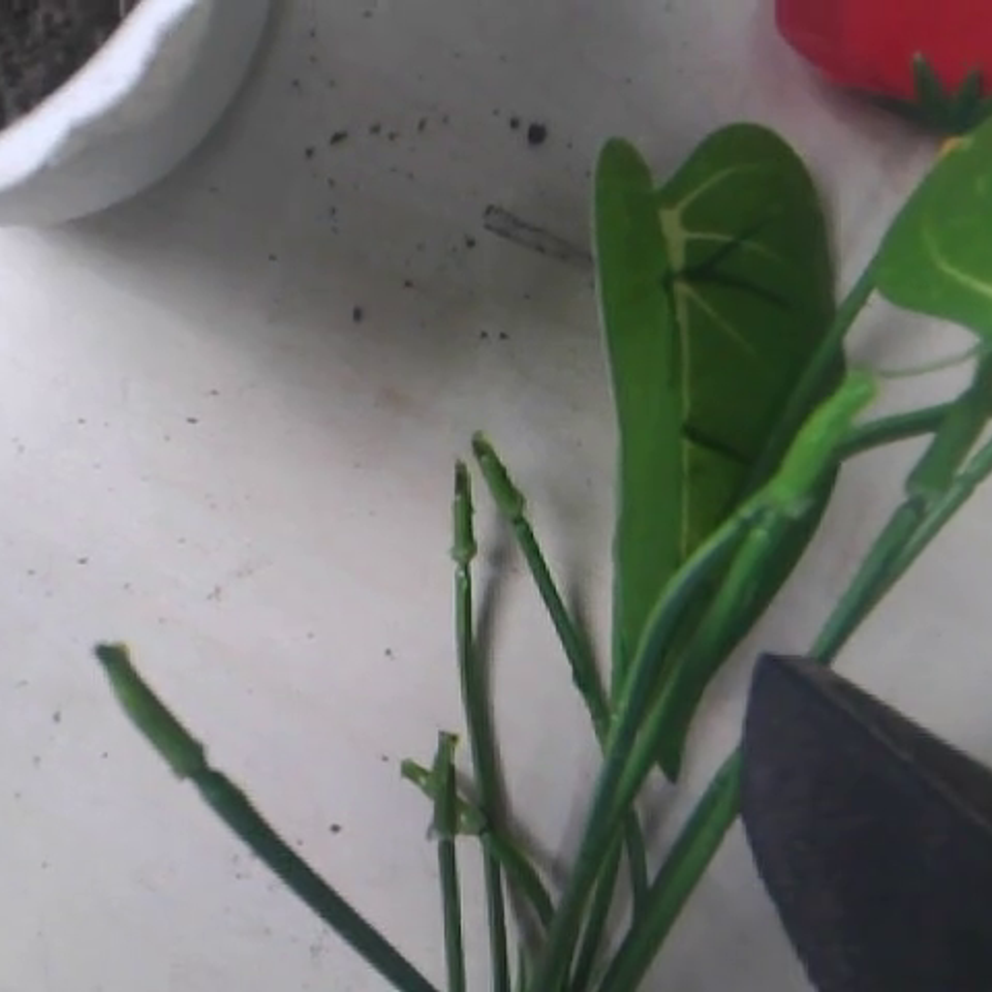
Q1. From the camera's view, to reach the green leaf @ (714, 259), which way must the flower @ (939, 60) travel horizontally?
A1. left

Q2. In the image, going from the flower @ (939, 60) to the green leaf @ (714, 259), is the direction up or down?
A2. down

